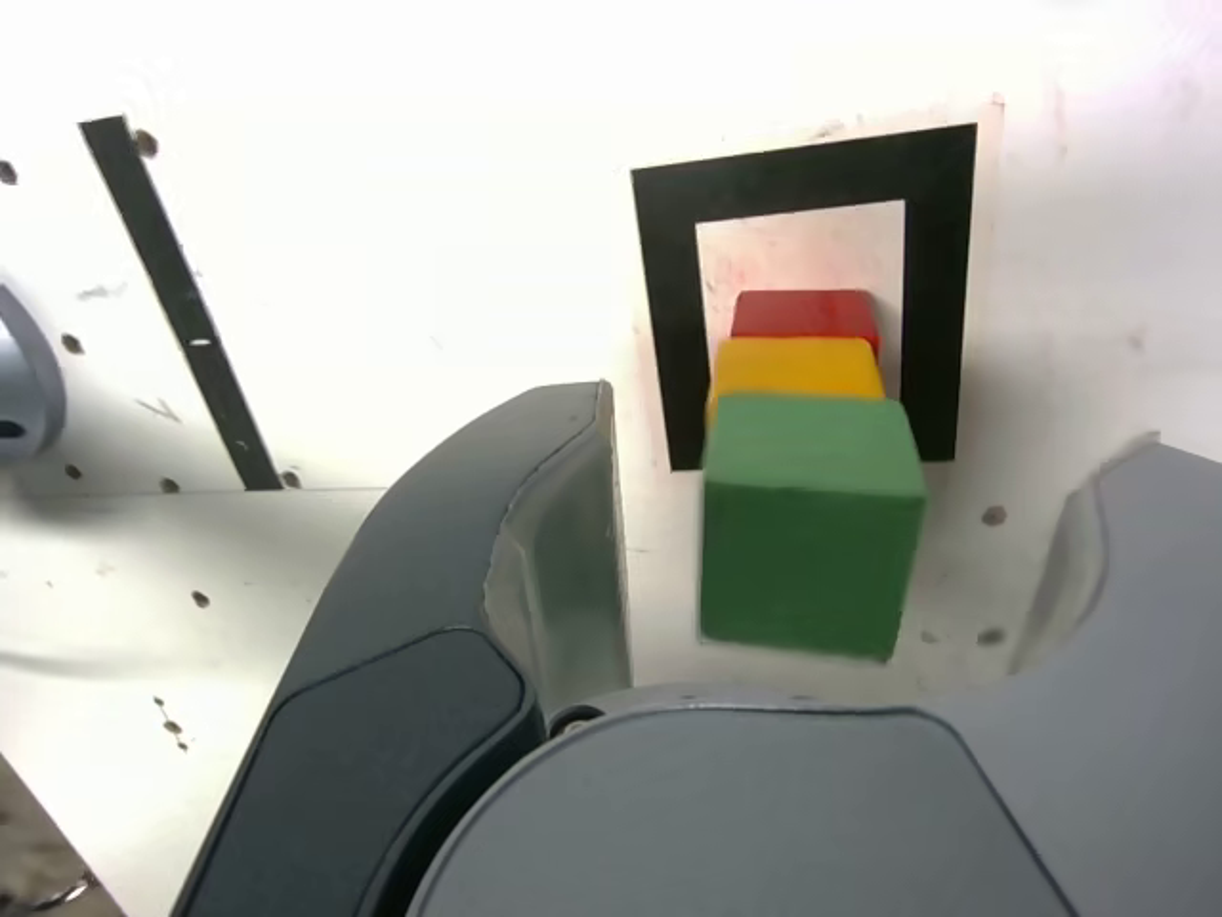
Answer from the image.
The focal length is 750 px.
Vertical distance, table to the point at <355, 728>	0.197 m
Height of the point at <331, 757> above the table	0.200 m
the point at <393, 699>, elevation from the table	0.194 m
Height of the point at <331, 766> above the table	0.201 m
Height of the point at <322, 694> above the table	0.194 m
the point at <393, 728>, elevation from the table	0.197 m
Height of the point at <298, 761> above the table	0.201 m
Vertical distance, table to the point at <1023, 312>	0.000 m
